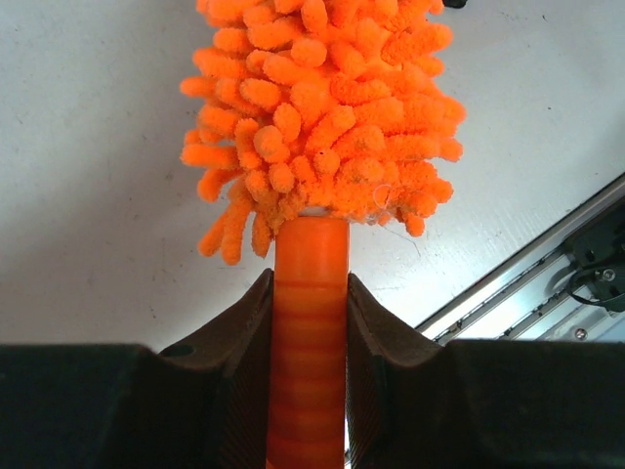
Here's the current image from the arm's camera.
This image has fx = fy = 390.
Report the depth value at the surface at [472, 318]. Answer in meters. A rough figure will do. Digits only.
0.30
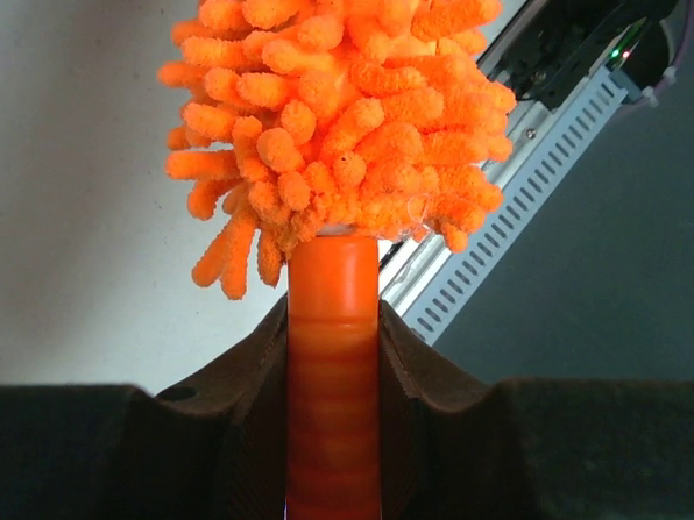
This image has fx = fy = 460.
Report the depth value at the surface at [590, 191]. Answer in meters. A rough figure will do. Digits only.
0.44
